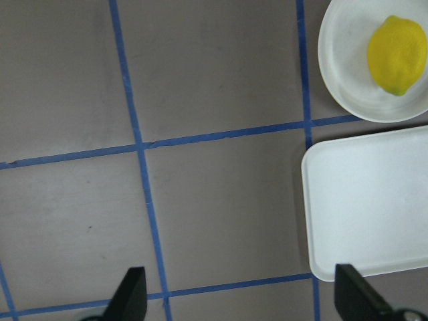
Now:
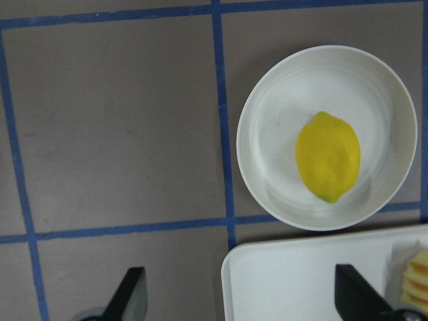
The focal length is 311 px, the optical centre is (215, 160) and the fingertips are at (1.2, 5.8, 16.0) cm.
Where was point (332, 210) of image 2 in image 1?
[397, 107]
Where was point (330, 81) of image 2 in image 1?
out of view
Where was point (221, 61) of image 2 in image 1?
out of view
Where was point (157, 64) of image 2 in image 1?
out of view
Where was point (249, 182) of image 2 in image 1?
[328, 83]
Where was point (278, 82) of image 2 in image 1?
out of view
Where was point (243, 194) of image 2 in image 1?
[318, 99]
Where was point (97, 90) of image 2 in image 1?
[193, 13]
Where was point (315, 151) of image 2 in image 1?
[390, 46]
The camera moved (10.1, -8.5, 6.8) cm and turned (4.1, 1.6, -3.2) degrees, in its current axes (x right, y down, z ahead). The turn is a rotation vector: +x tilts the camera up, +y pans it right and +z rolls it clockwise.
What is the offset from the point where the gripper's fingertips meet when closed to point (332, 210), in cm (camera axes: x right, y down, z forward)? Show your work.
Match in image 1: (397, 107)
Lens distortion: small
Without the rotation = (397, 107) rotated by (-4.1, -1.6, 3.2) degrees = (386, 140)
Parallax in y = 140 − 210 = -70 px
Pixels from centre = 140 − 160 = -20 px
Depth = (focal length × move down − pixels from centre × move ahead) ÷ parallax = (311 × (-8.5) − (-20) × 6.8) ÷ (-70) = (-2643.5 − (-136)) ÷ (-70) = -2507.5 ÷ (-70) = 35.8 cm
Right of the camera = (x − centre x) × depth ÷ focal length = (332 − 215) × 35.8 ÷ 311 = 13.5 cm
Down from the camera = (y − centre y) × depth ÷ focal length = (210 − 160) × 35.8 ÷ 311 = 5.8 cm
Offset = (right, down, depth) − fingertips = (13.5, 5.8, 35.8) − (1.2, 5.8, 16.0) = (12.3, 0.0, 19.8) cm
Between the fingers? no
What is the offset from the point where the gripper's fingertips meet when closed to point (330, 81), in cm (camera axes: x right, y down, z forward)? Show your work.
Match in image 1: out of view, so can't triangulate
Estimated depth ≈ 34.5 cm
Right of the camera = (x − centre x) × depth ÷ focal length = (330 − 215) × 34.5 ÷ 311 = 12.8 cm
Down from the camera = (y − centre y) × depth ÷ focal length = (81 − 160) × 34.5 ÷ 311 = -8.8 cm
Offset = (right, down, depth) − fingertips = (12.8, -8.8, 34.5) − (1.2, 5.8, 16.0) = (11.6, -14.6, 18.5) cm
Between the fingers? no
